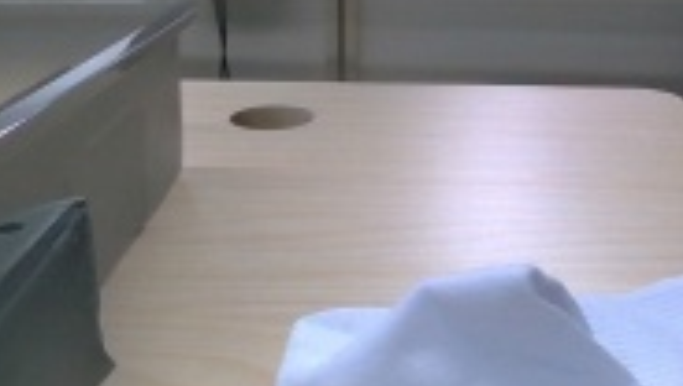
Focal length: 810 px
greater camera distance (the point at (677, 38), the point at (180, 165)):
The point at (677, 38)
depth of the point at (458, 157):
0.407 metres
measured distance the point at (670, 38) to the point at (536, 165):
1.031 metres
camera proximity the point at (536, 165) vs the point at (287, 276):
The point at (287, 276)
